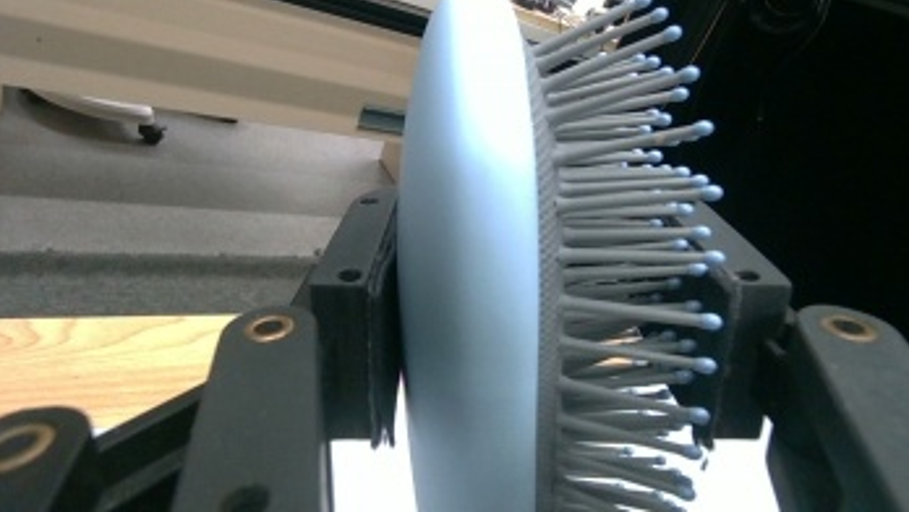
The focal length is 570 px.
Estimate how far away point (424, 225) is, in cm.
7.3
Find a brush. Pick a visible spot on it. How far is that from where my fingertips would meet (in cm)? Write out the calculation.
Where the fingertips would meet: pixel (514, 236), depth ≈ 11.4 cm
Brush: pixel (552, 257), depth ≈ 7.7 cm
Forward = object depth - fingertip depth = 7.7 - 11.4 = -3.7 cm
Right of the fingertips ≈ 0.2 cm
Down from the fingertips ≈ 0.0 cm
Straight-line distance = √(forward² + right² + down²) = √((-3.7)² + 0.2² + 0.0²) = 3.7 cm
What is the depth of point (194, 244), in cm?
135.6
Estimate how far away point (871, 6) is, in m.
1.04
